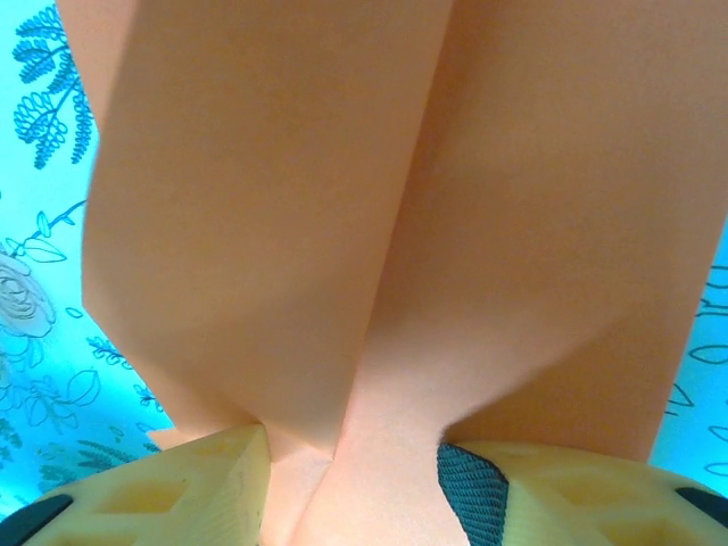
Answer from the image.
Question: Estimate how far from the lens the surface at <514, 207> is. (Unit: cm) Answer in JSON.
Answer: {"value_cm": 5.8}

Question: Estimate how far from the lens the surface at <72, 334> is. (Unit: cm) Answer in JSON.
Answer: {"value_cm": 9.8}

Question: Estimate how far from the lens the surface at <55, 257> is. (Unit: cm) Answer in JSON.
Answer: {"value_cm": 8.7}

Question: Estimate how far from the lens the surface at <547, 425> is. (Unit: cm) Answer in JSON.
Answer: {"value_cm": 7.2}

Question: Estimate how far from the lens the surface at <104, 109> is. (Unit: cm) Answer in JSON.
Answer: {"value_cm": 6.8}

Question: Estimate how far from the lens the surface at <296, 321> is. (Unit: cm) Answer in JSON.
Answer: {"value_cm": 7.6}

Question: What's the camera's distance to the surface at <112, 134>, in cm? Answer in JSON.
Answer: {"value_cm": 6.9}

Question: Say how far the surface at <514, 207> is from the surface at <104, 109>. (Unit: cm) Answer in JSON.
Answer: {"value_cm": 6.3}

